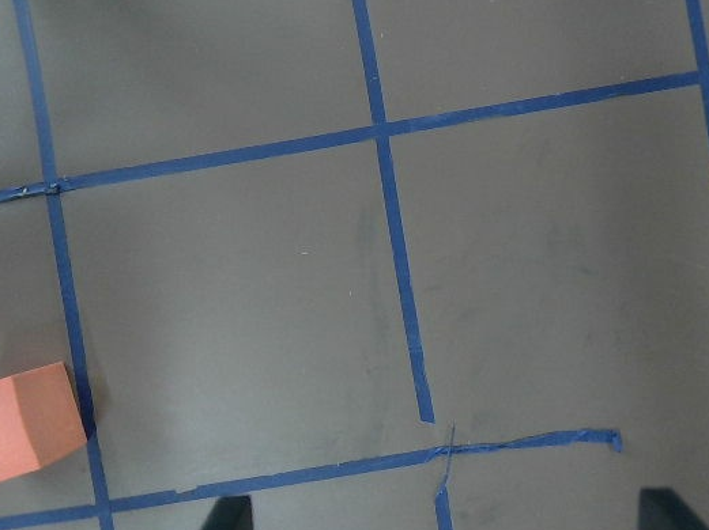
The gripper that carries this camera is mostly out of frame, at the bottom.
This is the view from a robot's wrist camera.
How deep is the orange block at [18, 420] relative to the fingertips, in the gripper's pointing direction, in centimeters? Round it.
23 cm.
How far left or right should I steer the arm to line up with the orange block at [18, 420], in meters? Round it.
0.25 m to the left.
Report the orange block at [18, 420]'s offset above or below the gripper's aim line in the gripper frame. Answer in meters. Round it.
0.06 m down.
